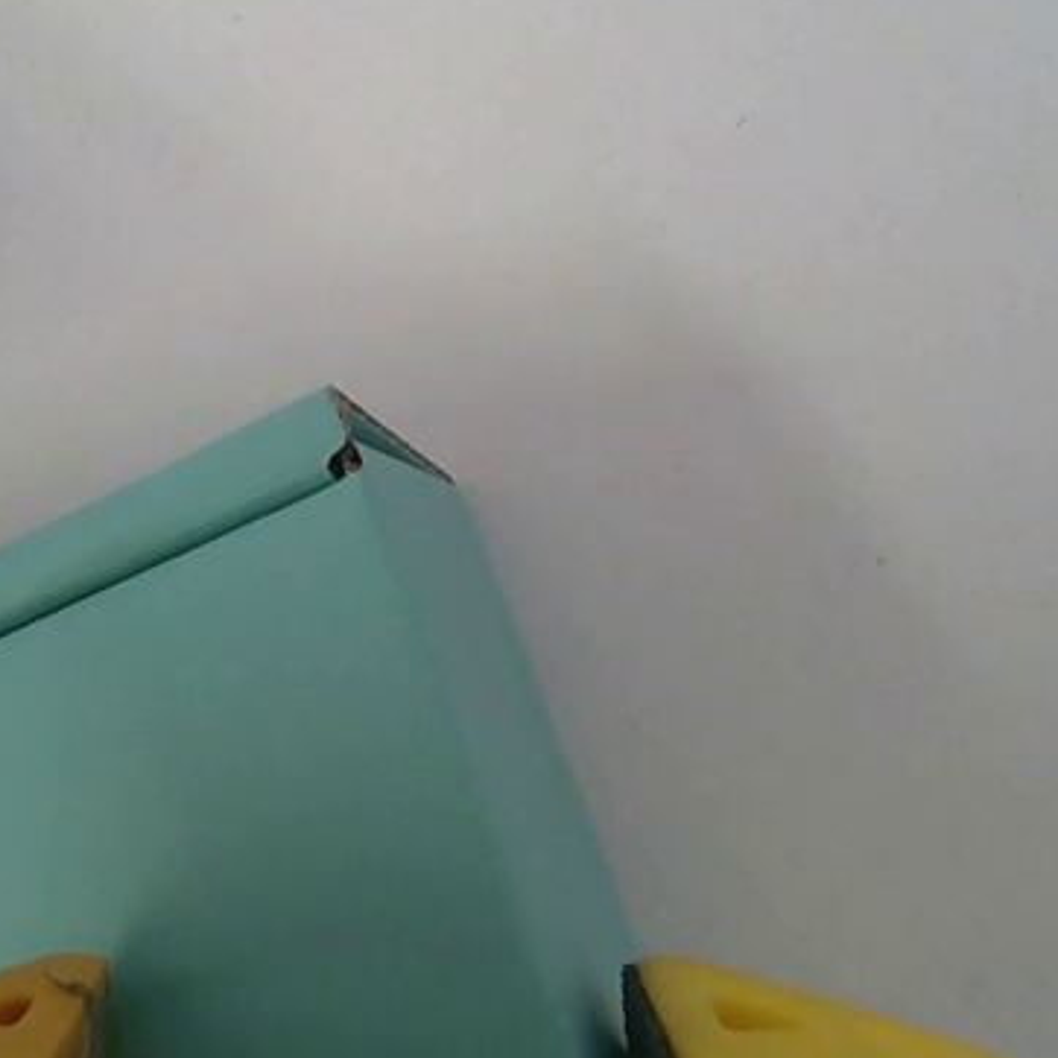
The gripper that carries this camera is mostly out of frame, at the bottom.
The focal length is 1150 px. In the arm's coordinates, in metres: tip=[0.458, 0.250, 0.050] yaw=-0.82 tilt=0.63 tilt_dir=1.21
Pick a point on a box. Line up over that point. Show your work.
Box: pixel (276, 854)
Spot straight below the gripper: (380, 1022)
Error right in the picture ≈ -0.006 m
Error up in the picture ≈ 0.014 m
Picture right, in the arm's axes = (cos(yaw), sin(yaw)) = (cos(-0.82), sin(-0.82)) = (0.682, -0.731)
Picture up, in the arm's axes = (-sin(yaw), cos(yaw)) = (0.731, 0.682)
Move = error right · picture right + error up · picture up = -0.006 · (0.682, -0.731) + 0.014 · (0.731, 0.682) = (0.006, 0.014) m
Target = tip + move = (0.458, 0.250) + (0.006, 0.014) = (0.464, 0.264) m
Distance to move = √(0.006² + 0.014²) = 0.015 m
Already lined up (within 0.02 m)? 0.015 < 0.02, so yes
